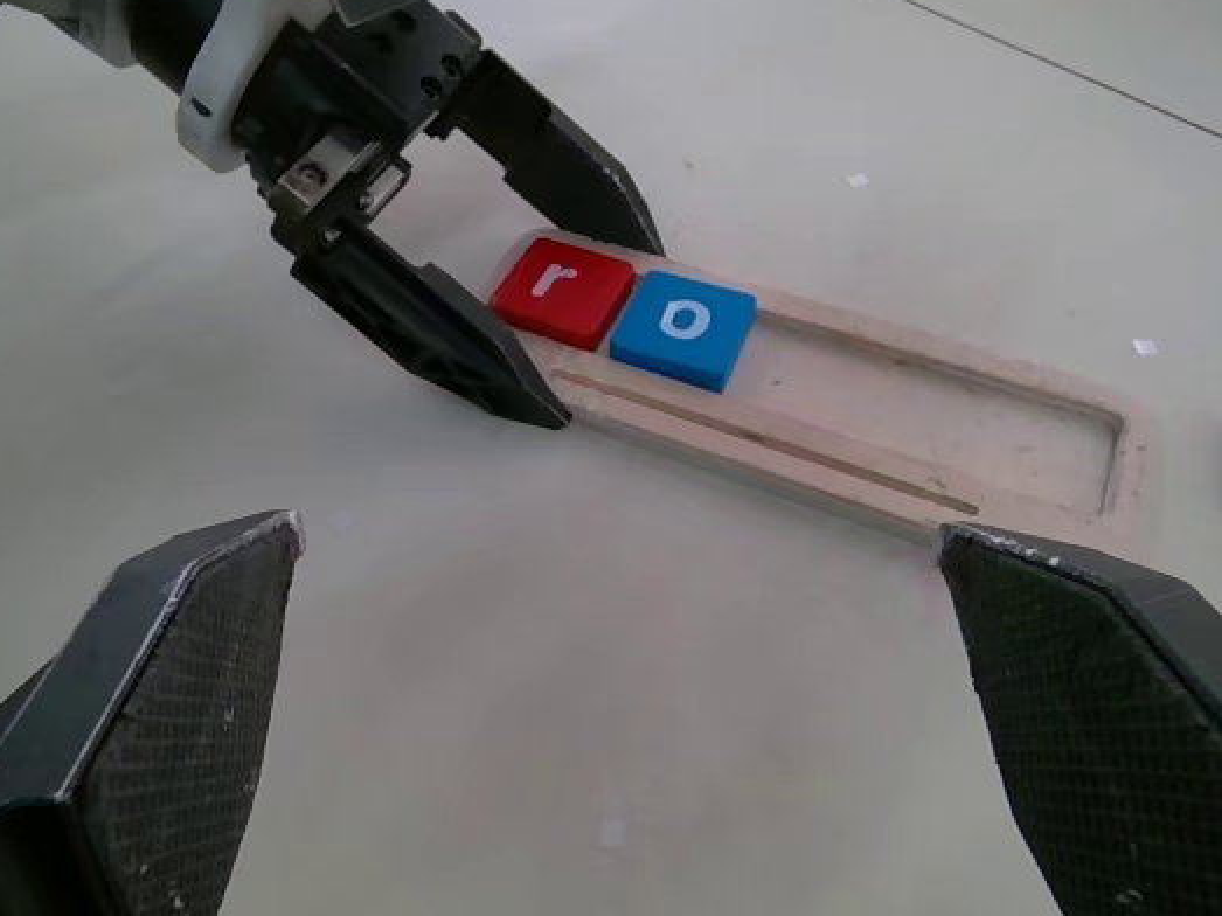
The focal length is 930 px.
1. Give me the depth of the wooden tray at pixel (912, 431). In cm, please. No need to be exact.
23
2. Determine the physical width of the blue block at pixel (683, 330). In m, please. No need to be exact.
0.03
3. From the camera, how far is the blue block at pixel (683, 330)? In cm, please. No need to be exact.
24
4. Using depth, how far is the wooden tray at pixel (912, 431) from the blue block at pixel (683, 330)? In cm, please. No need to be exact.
6
